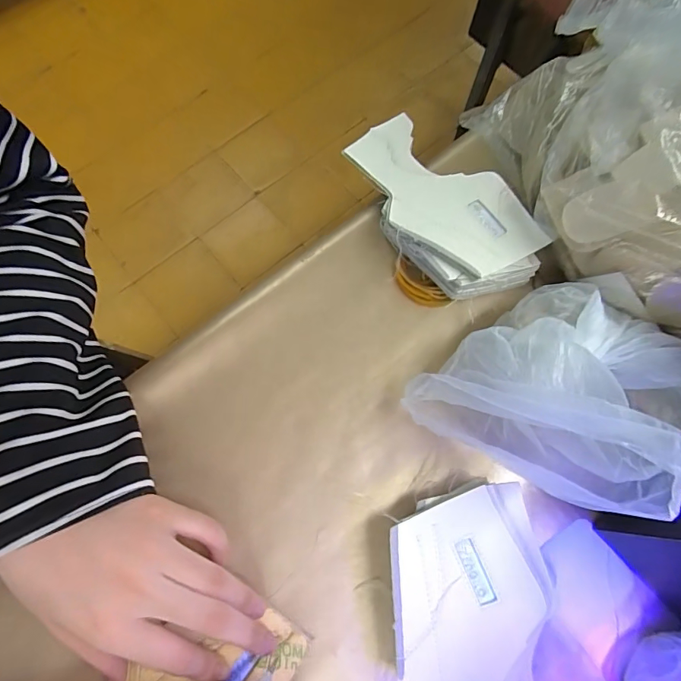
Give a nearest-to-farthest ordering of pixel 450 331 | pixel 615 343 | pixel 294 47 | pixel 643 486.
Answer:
pixel 643 486
pixel 615 343
pixel 450 331
pixel 294 47

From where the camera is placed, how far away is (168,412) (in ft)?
1.064

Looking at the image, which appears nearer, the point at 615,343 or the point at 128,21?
the point at 615,343

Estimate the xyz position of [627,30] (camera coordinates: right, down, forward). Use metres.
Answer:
(0.157, -0.170, 0.247)

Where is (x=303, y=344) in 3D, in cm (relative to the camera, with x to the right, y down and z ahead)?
(-2.9, 0.3, 34.6)

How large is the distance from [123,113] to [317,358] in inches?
46.67

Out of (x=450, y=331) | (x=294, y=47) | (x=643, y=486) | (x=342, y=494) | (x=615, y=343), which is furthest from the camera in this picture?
(x=294, y=47)

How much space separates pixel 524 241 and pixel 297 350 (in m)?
0.184

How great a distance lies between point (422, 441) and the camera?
0.315 metres

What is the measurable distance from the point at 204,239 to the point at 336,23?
0.740 m

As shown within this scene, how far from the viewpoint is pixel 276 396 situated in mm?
336

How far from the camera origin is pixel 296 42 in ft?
4.167

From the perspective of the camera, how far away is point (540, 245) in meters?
0.318

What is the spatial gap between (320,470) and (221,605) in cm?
10.1

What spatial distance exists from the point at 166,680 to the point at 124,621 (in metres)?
0.069

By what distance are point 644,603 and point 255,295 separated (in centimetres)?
33.2

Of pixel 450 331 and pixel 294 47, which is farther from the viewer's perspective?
pixel 294 47

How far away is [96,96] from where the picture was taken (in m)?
1.185

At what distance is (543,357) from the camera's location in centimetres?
25.3

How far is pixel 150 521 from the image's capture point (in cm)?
24.7

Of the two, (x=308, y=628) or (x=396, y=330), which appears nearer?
(x=308, y=628)

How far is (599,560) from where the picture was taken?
28.6 centimetres

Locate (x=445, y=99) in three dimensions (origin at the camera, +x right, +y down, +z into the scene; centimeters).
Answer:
(29.4, -67.9, 126.1)
